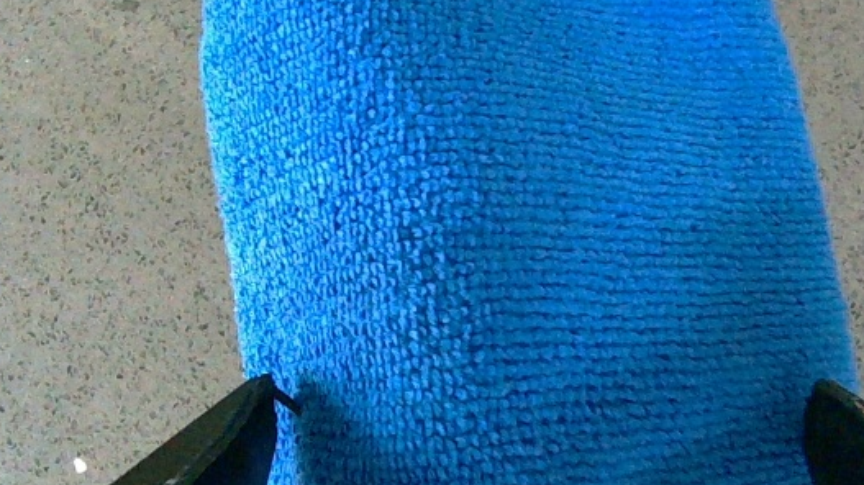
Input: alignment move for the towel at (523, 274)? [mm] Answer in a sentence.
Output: For the TCP to aim directly at the towel at (523, 274), the required in-plane correction is 2 millimeters left and 23 millimeters up.
